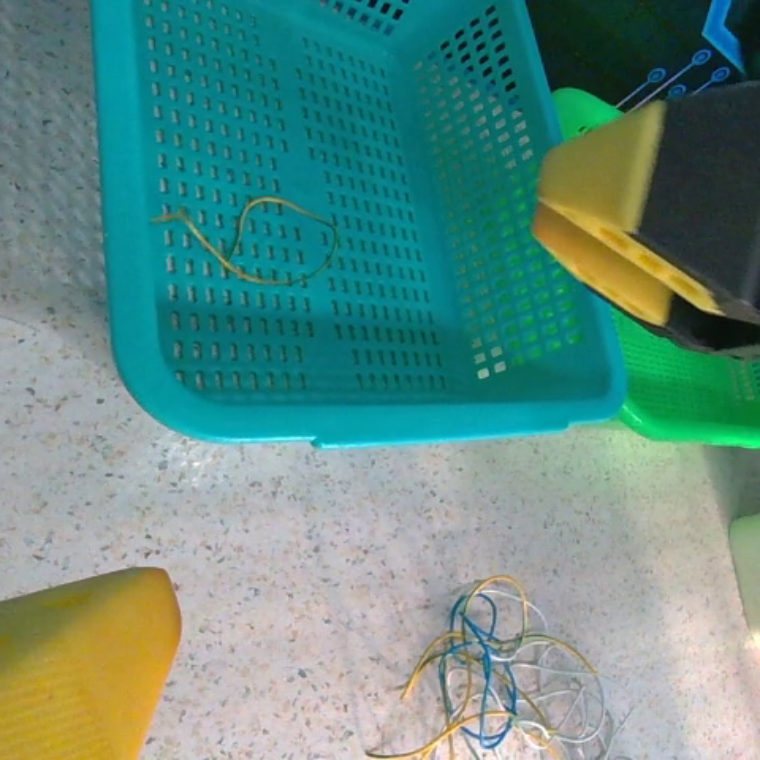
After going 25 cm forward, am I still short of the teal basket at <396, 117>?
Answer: Yes.
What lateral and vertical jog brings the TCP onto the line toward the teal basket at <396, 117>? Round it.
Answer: Left 6 cm; up 4 cm.
